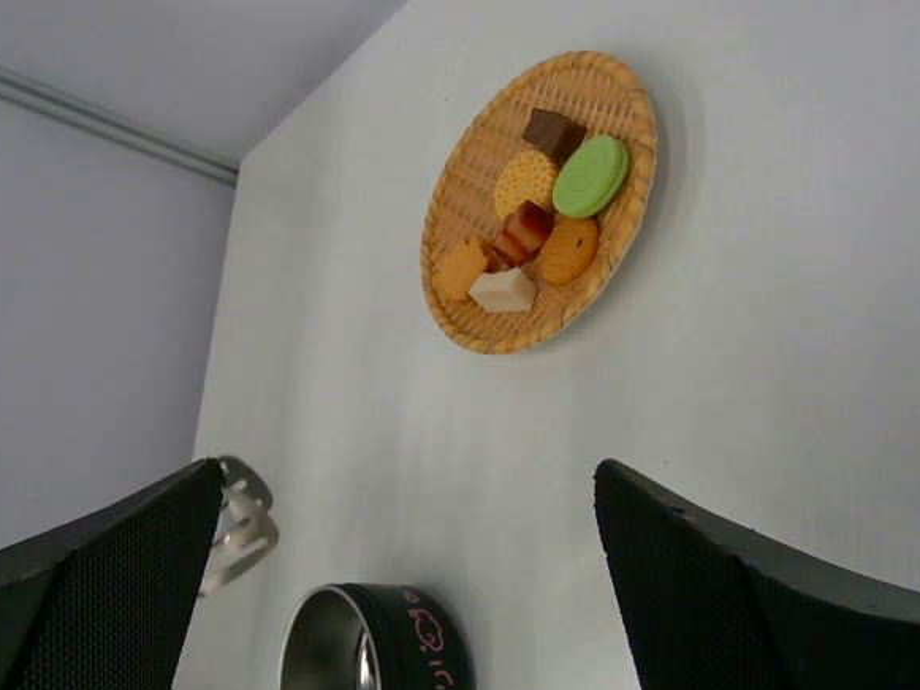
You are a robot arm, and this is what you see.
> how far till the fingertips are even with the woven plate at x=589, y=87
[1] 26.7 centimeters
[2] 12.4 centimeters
[1]
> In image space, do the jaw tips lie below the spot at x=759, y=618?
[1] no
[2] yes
[1]
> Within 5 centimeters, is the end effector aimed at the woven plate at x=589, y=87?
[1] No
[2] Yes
[1]
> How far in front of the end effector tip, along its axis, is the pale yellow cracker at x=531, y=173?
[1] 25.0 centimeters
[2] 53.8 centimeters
[1]
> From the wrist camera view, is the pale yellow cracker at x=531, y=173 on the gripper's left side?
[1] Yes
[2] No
[2]
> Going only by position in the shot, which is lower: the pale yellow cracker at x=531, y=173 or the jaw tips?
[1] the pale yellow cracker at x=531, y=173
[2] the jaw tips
[2]
